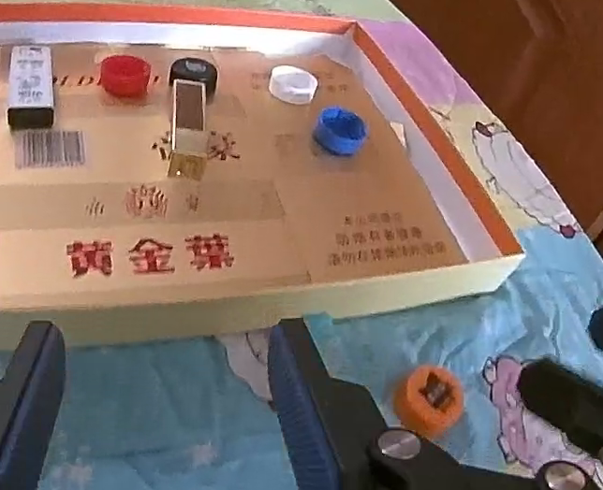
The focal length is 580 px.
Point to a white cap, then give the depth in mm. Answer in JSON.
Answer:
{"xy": [291, 82], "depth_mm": 360}

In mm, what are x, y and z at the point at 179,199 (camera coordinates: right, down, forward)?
(-60, -22, 279)

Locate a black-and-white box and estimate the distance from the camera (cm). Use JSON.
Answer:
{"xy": [32, 87], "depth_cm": 27.8}

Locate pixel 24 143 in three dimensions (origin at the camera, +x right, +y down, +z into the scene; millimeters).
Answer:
(-140, -51, 266)

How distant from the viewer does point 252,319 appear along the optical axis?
238 millimetres

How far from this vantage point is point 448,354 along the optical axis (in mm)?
273

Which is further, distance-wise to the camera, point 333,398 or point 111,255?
point 111,255

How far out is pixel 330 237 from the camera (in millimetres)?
299

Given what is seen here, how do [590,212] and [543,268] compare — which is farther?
[590,212]

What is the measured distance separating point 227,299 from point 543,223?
0.26m

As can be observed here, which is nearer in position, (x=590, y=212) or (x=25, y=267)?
(x=25, y=267)

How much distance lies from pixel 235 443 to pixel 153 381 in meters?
0.04

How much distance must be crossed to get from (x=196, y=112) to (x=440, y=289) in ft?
0.51

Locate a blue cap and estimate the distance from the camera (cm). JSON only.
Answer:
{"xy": [338, 129], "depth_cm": 35.1}

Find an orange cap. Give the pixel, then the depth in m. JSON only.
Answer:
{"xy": [430, 398], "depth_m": 0.241}

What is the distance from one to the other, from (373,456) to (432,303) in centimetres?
21.4

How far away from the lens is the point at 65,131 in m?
0.28

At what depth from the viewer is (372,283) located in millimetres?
246

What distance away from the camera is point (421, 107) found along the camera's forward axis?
35.9cm

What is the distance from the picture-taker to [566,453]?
258mm

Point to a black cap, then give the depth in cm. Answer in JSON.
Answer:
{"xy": [193, 73], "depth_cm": 33.4}

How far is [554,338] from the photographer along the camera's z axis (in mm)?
306

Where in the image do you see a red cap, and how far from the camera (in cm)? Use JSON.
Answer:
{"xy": [127, 76], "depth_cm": 31.6}
